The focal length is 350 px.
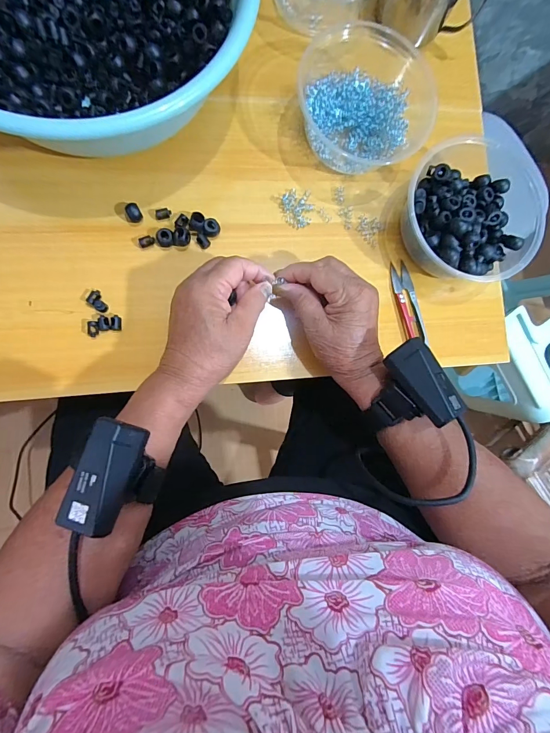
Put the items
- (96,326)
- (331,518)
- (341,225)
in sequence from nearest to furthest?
(331,518)
(96,326)
(341,225)

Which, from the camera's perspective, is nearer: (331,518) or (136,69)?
(331,518)

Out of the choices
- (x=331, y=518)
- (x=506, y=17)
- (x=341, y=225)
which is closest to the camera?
(x=331, y=518)

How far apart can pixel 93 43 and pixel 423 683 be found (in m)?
0.521

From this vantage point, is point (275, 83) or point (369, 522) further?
point (275, 83)

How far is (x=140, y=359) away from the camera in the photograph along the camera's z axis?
34.7cm

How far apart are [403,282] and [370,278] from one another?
0.037 metres

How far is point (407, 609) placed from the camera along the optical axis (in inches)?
6.98

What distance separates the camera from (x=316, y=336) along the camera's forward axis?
316mm

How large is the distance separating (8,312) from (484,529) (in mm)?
447

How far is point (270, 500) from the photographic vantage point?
0.305 metres

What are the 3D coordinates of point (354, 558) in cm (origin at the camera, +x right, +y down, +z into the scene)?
(4.7, 11.4, 20.8)

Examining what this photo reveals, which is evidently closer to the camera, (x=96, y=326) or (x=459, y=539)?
(x=459, y=539)

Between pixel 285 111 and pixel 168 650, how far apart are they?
463mm

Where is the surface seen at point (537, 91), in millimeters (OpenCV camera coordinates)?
(568, -595, 759)

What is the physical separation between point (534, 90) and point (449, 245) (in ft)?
2.439

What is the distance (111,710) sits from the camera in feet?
0.476

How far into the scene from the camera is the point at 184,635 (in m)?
0.170

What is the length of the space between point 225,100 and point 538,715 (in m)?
0.506

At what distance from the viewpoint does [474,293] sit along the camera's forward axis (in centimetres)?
39.6

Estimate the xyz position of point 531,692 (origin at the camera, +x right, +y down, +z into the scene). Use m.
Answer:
(0.109, 0.139, 0.149)

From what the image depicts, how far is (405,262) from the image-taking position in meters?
0.386

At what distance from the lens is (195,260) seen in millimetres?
355
